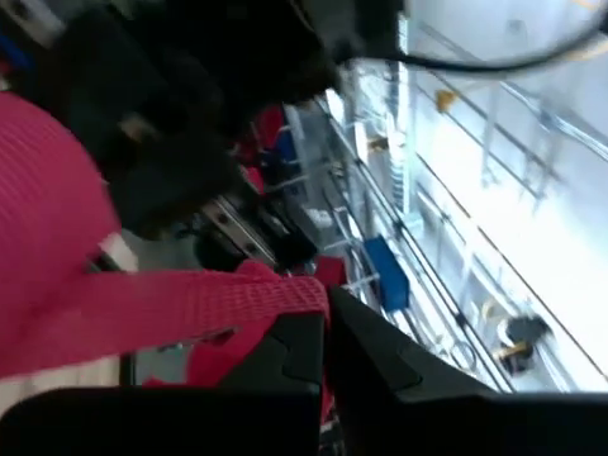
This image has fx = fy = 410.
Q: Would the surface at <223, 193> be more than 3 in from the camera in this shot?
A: Yes
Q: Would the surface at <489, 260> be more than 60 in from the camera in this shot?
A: Yes
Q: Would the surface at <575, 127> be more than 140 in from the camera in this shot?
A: No
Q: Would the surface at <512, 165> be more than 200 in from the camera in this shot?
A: No
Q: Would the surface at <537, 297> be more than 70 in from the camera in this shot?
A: Yes
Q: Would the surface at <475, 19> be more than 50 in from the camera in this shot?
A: Yes
